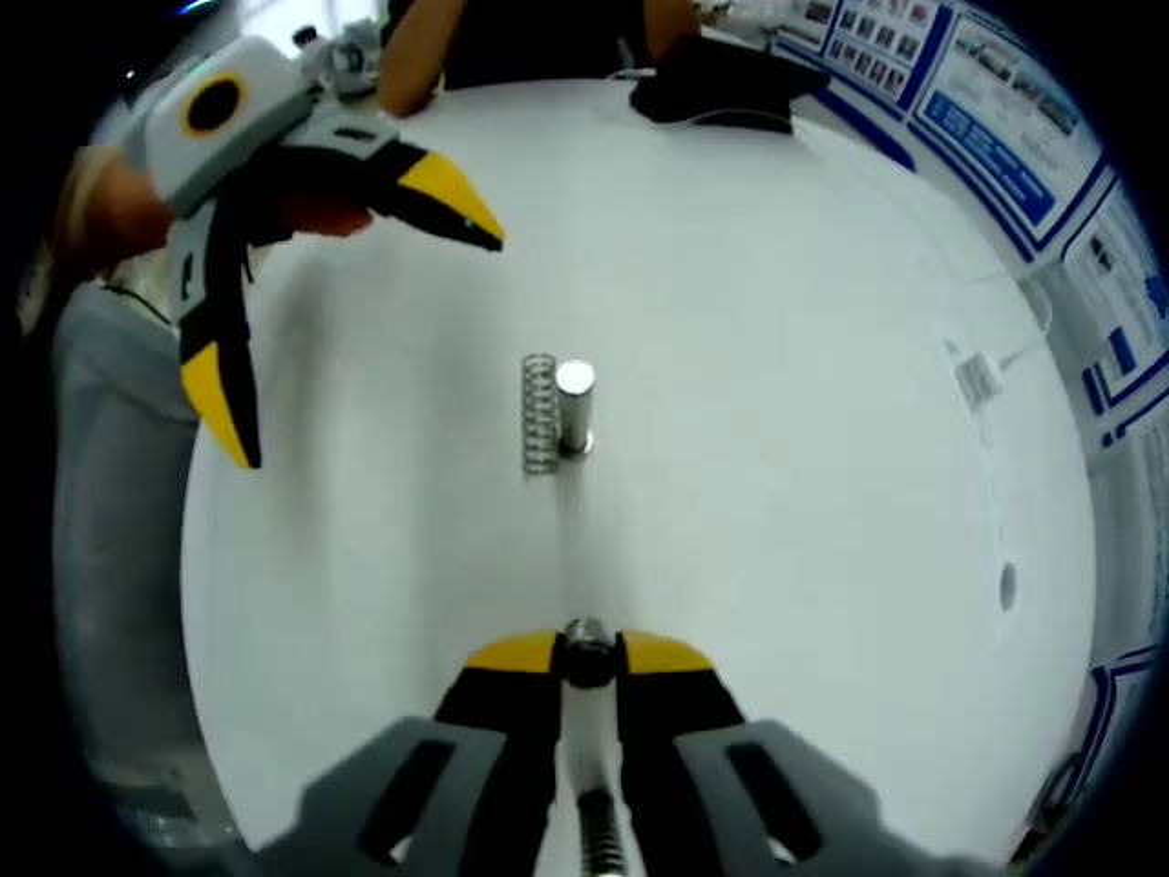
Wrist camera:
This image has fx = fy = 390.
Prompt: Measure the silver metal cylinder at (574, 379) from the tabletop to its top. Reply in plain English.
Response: It's 5.8 cm tall.

